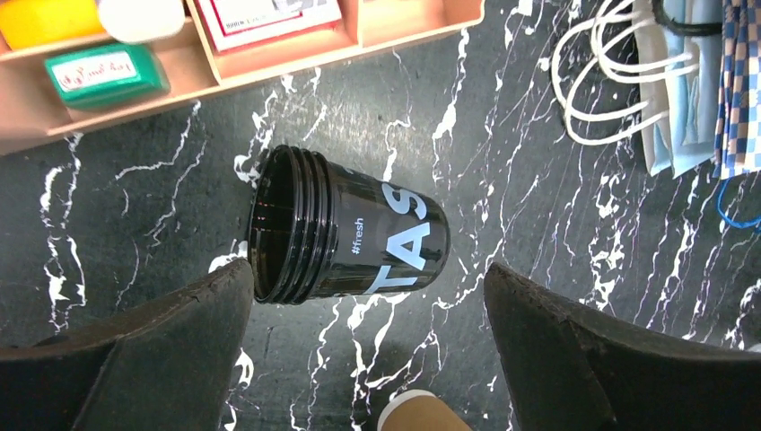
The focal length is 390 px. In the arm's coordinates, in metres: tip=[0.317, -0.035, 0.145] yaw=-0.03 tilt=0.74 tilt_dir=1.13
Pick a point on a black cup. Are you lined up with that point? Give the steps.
Black cup: pixel (350, 237)
Spot straight below the gripper: (338, 238)
Offset right in the image ≈ 0.007 m
Offset up in the image ≈ -0.001 m
Image right, in the arm's axes = (cos(yaw), sin(yaw)) = (cos(-0.03), sin(-0.03)) = (1.000, -0.030)
Image up, in the arm's axes = (-sin(yaw), cos(yaw)) = (0.030, 1.000)
Move = offset right * image right + offset up * image up = 0.007 * (1.000, -0.030) + (-0.001) * (0.030, 1.000) = (0.007, -0.001) m
New position = tip + move = (0.317, -0.035) + (0.007, -0.001) = (0.324, -0.036) m
Length of the move = sqrt(0.007^2 + (-0.001)^2) = 0.007 m
Lined up (within 0.02 m)? 0.007 < 0.02, so yes
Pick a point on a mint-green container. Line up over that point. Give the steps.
Mint-green container: pixel (104, 75)
Spot straight below the gripper: (338, 238)
Offset right in the image ≈ -0.095 m
Offset up in the image ≈ 0.073 m
Image right, in the arm's axes = (cos(yaw), sin(yaw)) = (cos(-0.03), sin(-0.03)) = (1.000, -0.030)
Image up, in the arm's axes = (-sin(yaw), cos(yaw)) = (0.030, 1.000)
Move = offset right * image right + offset up * image up = -0.095 * (1.000, -0.030) + 0.073 * (0.030, 1.000) = (-0.093, 0.076) m
New position = tip + move = (0.317, -0.035) + (-0.093, 0.076) = (0.224, 0.041) m
Length of the move = sqrt((-0.093)^2 + 0.076^2) = 0.120 m
Already lined up (within 0.02 m)? 0.120 >= 0.02, so no
